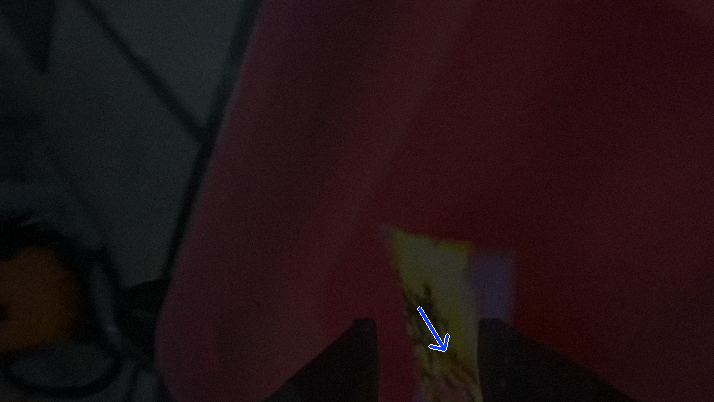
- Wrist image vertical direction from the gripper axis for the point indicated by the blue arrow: down
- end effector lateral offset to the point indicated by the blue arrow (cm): right by 0.8
